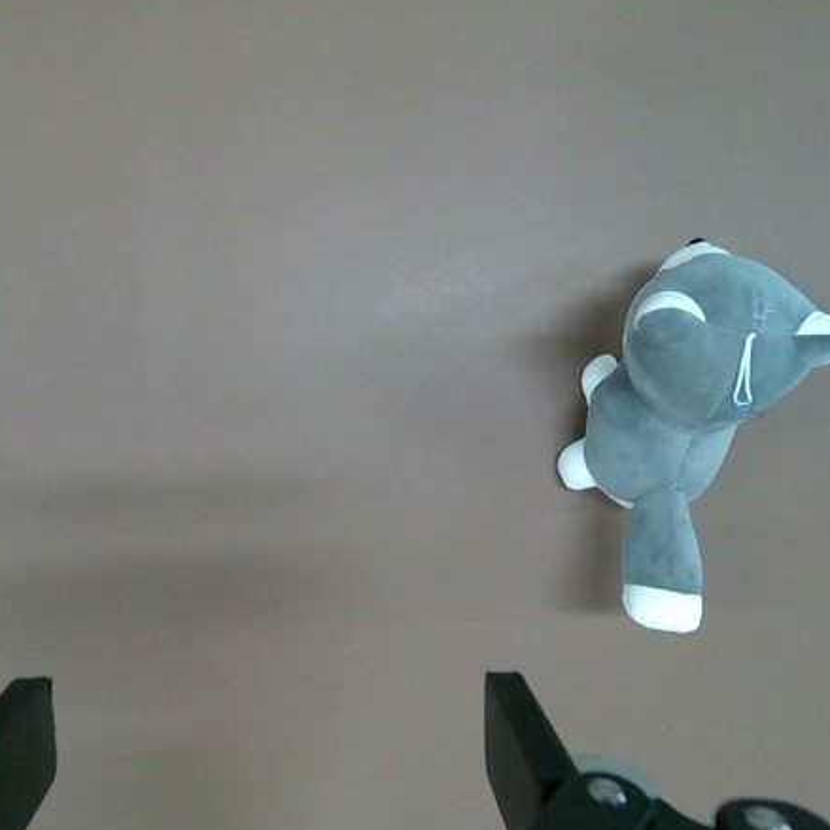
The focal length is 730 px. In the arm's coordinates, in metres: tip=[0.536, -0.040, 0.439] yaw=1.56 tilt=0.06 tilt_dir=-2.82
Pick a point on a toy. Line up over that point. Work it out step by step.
Toy: at (723, 337)
Spot straight below the gripper: (312, 462)
Gap right in the image ≈ 0.260 m
Gap up in the image ≈ 0.091 m
Image right, in the arm's axes = (cos(yaw), sin(yaw)) = (cos(1.56), sin(1.56)) = (0.011, 1.000)
Image up, in the arm's axes = (-sin(yaw), cos(yaw)) = (-1.000, 0.011)
Move = gap right × image right + gap up × image up = 0.260 × (0.011, 1.000) + 0.091 × (-1.000, 0.011) = (-0.088, 0.261) m
Goal = tip + move = (0.536, -0.040) + (-0.088, 0.261) = (0.448, 0.221) m
Length of the move = √((-0.088)² + 0.261²) = 0.275 m
Already lined up (within 0.02 m)? 0.275 ≥ 0.02, so no
